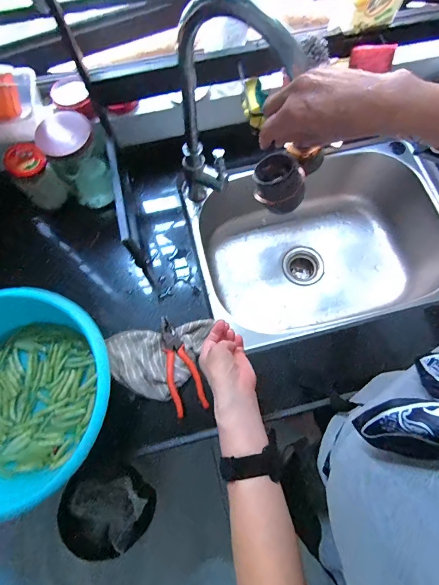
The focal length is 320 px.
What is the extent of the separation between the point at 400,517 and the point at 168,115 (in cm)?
69.2

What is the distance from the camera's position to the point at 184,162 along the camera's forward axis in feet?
2.041

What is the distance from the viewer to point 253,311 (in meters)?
0.816

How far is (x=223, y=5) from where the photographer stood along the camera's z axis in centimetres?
33.3

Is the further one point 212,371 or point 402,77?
point 212,371

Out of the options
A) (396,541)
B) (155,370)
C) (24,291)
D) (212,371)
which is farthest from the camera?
(155,370)

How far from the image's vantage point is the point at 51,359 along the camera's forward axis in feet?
1.859

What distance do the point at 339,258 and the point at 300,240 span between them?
0.374 ft

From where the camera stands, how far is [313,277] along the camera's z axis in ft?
2.826

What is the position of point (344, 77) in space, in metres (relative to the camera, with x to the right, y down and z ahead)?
(0.112, -0.193, 0.286)

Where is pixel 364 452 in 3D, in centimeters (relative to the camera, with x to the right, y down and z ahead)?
(10.7, 11.7, 23.4)

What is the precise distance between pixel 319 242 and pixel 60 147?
65.1 centimetres

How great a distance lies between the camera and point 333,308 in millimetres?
824

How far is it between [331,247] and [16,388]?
788 millimetres

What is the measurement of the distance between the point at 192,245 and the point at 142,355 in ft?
0.808

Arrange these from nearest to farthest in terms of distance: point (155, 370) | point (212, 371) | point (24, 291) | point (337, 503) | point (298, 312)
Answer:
1. point (337, 503)
2. point (212, 371)
3. point (24, 291)
4. point (155, 370)
5. point (298, 312)

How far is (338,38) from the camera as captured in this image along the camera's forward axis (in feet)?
1.702

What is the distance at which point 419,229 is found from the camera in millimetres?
855

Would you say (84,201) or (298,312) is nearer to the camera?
(84,201)

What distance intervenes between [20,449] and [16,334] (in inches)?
7.70

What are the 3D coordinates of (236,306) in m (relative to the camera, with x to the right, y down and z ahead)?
(0.043, 0.035, 0.815)

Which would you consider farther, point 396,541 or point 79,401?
point 79,401

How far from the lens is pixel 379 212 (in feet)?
2.858
